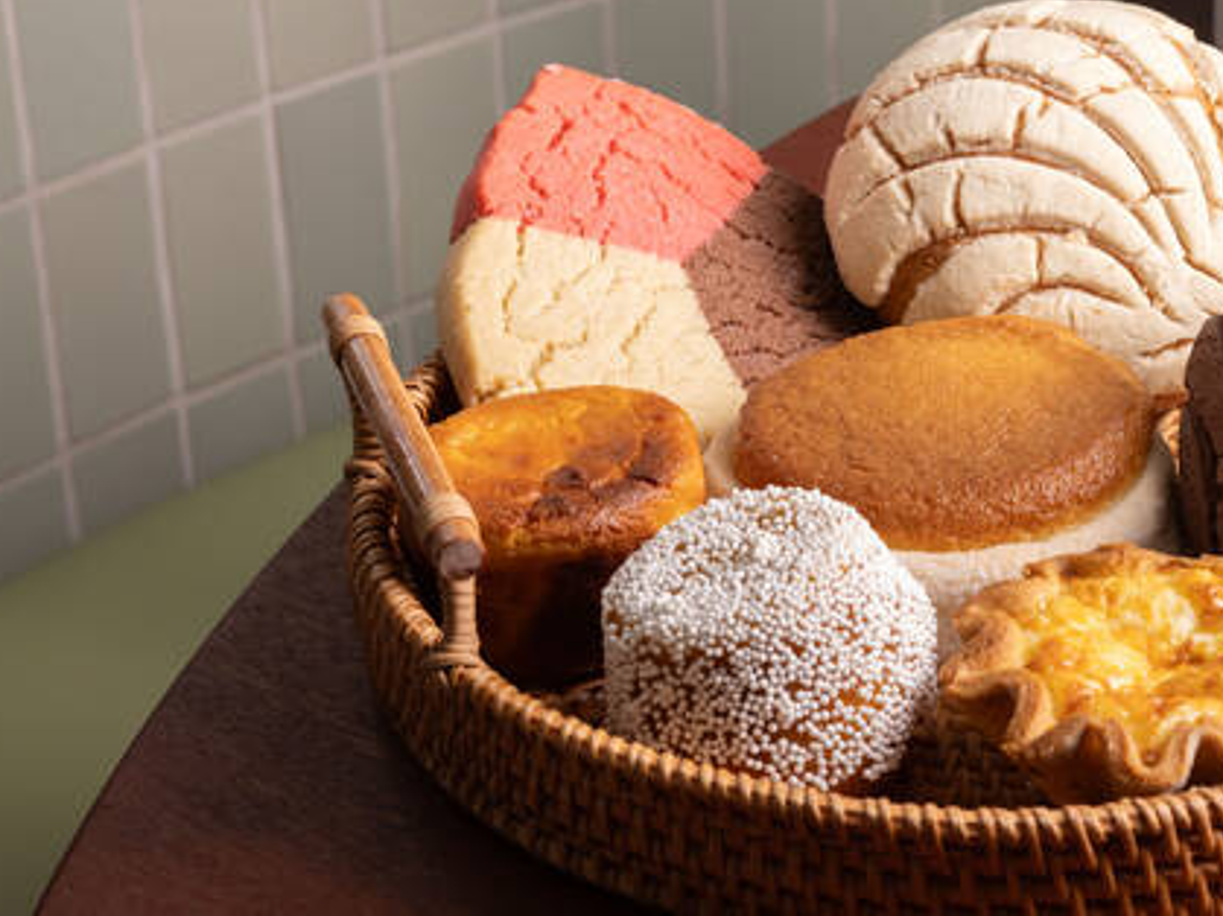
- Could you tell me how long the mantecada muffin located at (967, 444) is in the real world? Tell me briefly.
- I'd say 9.0 centimetres.
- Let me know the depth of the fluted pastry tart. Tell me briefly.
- About 68.9 centimetres from the camera.
